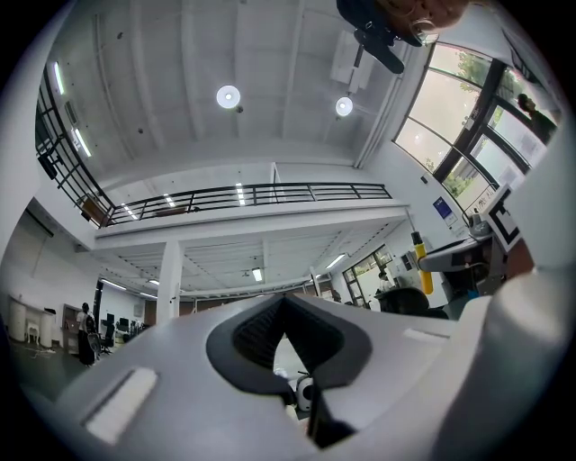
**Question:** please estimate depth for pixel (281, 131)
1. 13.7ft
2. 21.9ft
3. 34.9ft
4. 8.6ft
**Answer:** 1

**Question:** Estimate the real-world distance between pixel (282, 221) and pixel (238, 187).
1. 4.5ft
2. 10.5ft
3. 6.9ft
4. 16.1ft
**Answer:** 1

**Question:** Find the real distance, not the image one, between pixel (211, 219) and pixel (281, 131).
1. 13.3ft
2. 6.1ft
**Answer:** 1

